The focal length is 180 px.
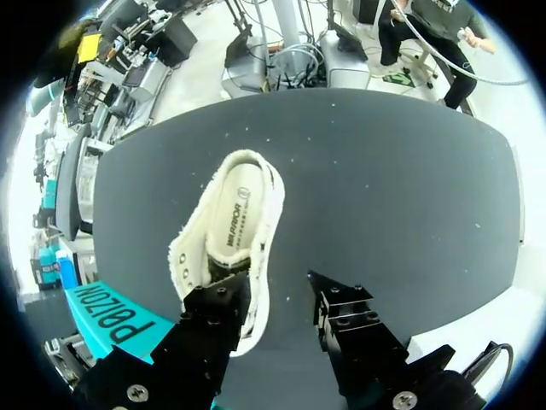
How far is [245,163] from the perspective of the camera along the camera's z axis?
0.184 meters

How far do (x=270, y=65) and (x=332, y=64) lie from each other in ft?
1.019

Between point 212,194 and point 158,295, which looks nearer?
point 212,194

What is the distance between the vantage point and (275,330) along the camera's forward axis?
8.29 inches

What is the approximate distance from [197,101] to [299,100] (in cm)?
131.1

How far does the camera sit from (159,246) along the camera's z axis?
256 millimetres

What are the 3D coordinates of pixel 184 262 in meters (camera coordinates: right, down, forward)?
(-0.082, 0.046, 0.138)

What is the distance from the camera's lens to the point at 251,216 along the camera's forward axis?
183 mm

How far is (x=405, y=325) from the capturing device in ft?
0.560

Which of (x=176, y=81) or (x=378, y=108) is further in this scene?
(x=176, y=81)

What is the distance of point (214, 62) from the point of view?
1.136 meters

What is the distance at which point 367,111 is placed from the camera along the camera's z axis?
0.651 ft

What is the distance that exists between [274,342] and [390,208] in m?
0.241

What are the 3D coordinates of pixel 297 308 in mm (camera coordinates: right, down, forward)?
(25, 127, 206)

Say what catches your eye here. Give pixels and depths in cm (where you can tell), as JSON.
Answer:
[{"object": "printed insole", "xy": [235, 218], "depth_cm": 18.4}, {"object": "shoe", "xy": [229, 235]}]

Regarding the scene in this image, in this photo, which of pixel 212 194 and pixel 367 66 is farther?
pixel 367 66

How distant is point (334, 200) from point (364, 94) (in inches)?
6.54

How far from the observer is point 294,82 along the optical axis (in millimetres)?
836
